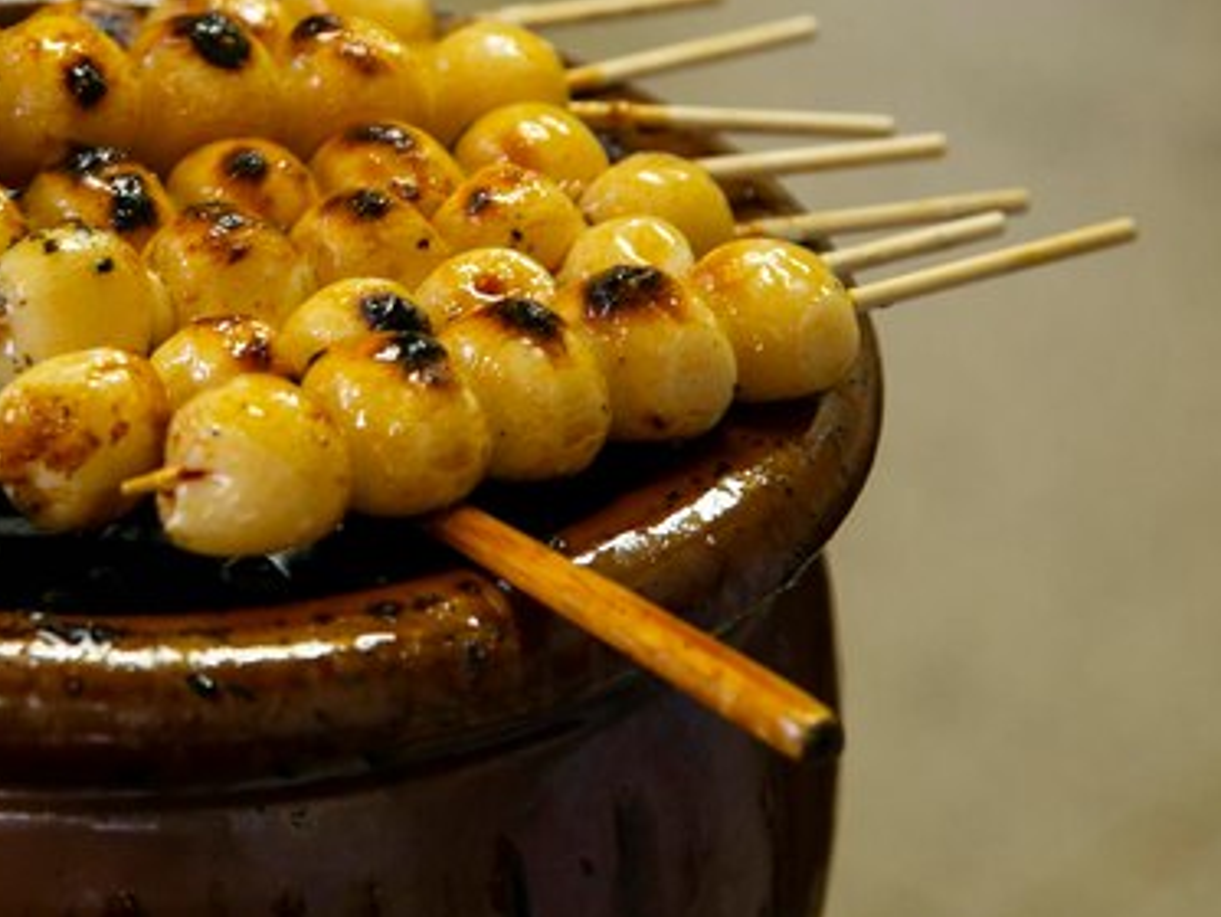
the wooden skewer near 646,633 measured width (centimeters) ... 1
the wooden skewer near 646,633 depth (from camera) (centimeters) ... 57
